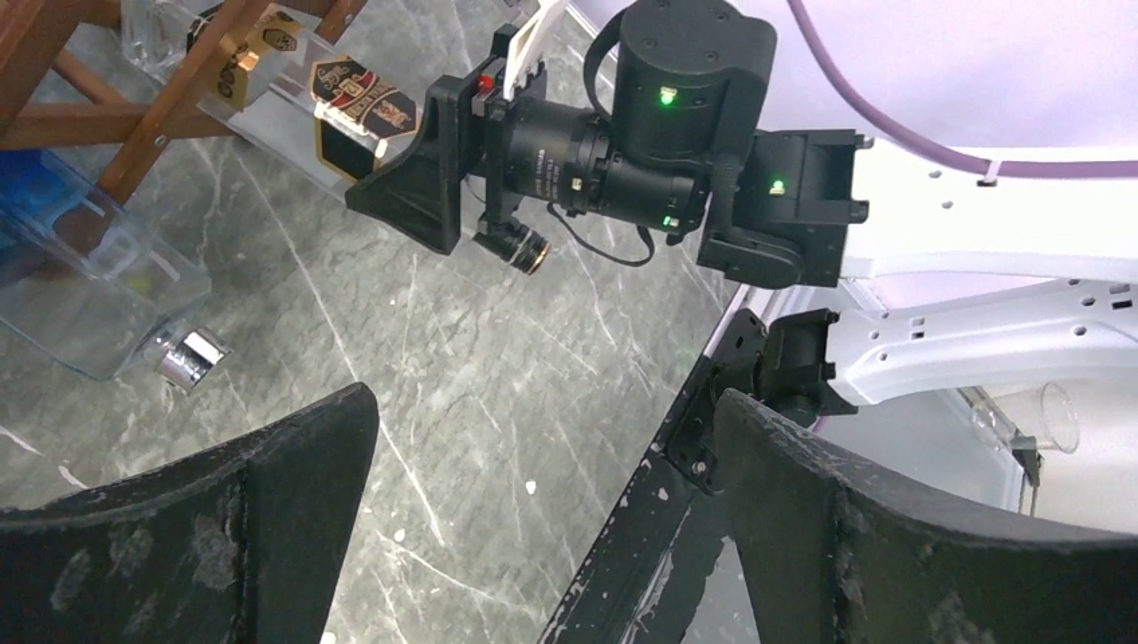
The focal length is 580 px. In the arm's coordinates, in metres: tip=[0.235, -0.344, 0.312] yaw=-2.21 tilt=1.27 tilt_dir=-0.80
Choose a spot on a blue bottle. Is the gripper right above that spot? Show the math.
Blue bottle: at (105, 294)
Spot straight below the gripper: (346, 477)
Gap right in the image: about -0.141 m
Gap up in the image: about 0.074 m
Image right, in the arm's axes = (cos(yaw), sin(yaw)) = (cos(-2.21), sin(-2.21)) = (-0.597, -0.803)
Image up, in the arm's axes = (-sin(yaw), cos(yaw)) = (0.803, -0.597)
Move = gap right * image right + gap up * image up = -0.141 * (-0.597, -0.803) + 0.074 * (0.803, -0.597) = (0.144, 0.069) m
Goal = tip + move = (0.235, -0.344) + (0.144, 0.069) = (0.379, -0.275) m
Length of the move = sqrt(0.144^2 + 0.069^2) = 0.160 m
Lined up (within 0.02 m)? 0.160 >= 0.02, so no
